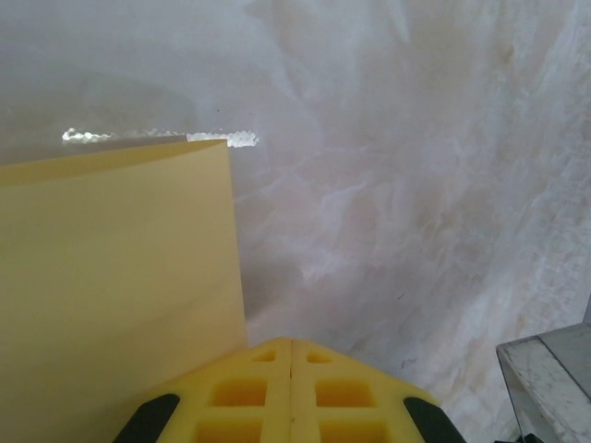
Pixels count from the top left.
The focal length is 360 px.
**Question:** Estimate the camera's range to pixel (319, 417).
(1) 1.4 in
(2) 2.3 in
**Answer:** 2

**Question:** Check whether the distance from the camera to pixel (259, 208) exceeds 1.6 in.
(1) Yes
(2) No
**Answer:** 1

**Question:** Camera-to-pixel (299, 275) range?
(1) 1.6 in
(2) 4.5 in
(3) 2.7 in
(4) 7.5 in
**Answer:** 2

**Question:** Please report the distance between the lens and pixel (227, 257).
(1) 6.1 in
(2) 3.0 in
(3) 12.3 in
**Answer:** 2

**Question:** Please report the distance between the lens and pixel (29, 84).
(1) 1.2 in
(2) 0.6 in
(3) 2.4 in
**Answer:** 3

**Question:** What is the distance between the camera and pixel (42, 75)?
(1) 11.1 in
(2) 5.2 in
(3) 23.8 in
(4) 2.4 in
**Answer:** 4

